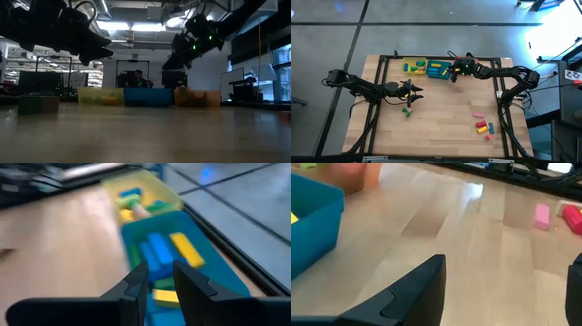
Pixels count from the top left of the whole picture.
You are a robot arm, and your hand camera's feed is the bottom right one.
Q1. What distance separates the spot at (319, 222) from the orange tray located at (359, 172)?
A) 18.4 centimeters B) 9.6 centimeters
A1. A) 18.4 centimeters

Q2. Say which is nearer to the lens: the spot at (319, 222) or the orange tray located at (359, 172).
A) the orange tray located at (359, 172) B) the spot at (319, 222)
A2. B) the spot at (319, 222)

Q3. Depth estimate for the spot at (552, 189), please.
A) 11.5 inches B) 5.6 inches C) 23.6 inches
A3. C) 23.6 inches

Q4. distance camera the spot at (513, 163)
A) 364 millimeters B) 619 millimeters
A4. B) 619 millimeters

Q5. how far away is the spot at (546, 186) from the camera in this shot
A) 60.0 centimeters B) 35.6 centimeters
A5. A) 60.0 centimeters

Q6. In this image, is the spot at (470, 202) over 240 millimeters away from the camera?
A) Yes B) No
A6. A) Yes

